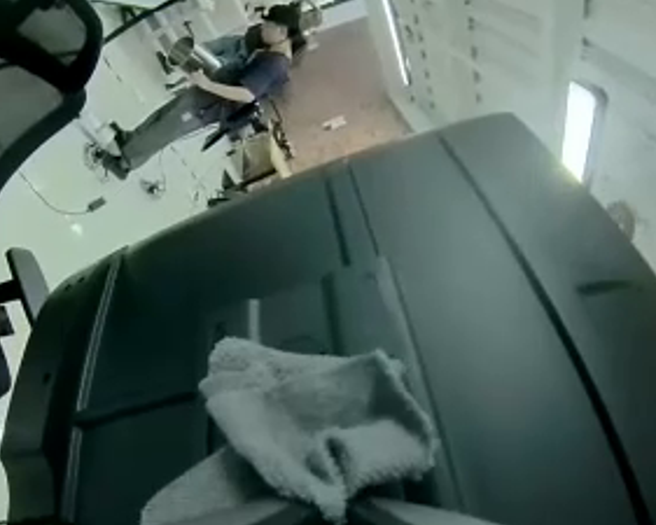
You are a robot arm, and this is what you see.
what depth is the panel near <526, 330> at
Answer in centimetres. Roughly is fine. Around 23 centimetres.
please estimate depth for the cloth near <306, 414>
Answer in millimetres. Around 111 millimetres.
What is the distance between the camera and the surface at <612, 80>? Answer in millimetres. Around 1478 millimetres.
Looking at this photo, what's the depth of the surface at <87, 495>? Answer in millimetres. Around 250 millimetres.
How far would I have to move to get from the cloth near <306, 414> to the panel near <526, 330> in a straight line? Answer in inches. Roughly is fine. Around 8 inches.
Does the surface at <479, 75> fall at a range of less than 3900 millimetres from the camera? Yes.
